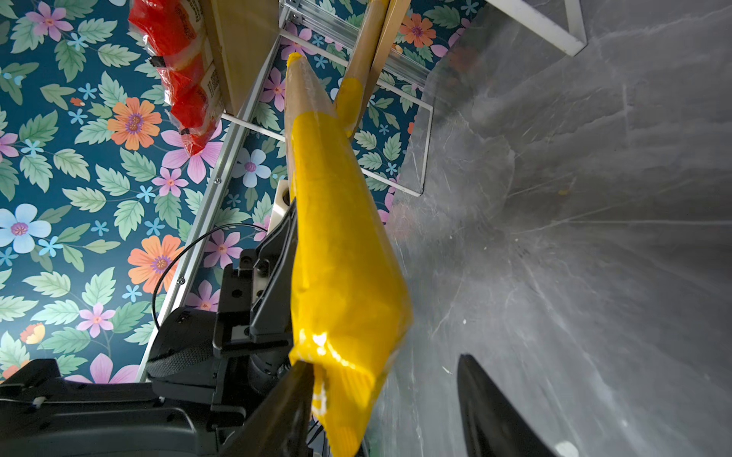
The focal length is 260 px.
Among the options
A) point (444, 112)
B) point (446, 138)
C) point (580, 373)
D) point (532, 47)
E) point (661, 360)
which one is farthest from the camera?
point (444, 112)

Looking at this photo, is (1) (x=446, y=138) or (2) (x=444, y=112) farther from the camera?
(2) (x=444, y=112)

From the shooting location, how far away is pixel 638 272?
14.3 cm

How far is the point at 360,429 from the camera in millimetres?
83

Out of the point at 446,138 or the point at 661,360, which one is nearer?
the point at 661,360

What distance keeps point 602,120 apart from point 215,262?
0.695m

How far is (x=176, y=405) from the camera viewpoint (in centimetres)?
23.4

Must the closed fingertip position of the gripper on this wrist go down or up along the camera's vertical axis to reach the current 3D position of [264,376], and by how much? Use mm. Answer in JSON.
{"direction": "down", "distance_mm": 74}

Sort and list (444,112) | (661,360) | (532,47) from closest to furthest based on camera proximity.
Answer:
(661,360), (532,47), (444,112)

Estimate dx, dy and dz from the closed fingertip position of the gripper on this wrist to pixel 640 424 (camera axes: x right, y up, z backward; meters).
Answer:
(0.127, -0.044, -0.031)

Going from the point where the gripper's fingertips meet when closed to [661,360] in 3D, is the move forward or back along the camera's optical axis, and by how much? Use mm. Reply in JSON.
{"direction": "forward", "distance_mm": 30}

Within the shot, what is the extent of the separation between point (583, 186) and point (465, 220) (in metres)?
0.136

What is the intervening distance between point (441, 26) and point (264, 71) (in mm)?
414

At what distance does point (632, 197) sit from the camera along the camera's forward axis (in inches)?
6.16

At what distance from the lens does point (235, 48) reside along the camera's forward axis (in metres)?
0.322

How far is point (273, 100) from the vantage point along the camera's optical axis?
0.628 m

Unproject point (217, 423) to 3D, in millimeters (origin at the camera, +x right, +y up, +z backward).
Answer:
(-150, -172, -231)

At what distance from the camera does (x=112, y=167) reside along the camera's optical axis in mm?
536

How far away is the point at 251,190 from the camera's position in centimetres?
61.3

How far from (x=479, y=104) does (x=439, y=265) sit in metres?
0.222

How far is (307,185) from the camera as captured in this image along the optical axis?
4.14 inches

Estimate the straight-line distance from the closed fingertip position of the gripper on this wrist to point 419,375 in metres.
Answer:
0.250

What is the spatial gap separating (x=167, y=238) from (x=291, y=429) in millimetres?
660

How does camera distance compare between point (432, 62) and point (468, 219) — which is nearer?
point (468, 219)

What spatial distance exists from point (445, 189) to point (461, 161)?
4.4cm

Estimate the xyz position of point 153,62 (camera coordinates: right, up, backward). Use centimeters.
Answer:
(-21.3, 13.7, -23.6)

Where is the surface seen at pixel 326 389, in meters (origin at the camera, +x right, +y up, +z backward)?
(-0.018, -0.051, -0.082)
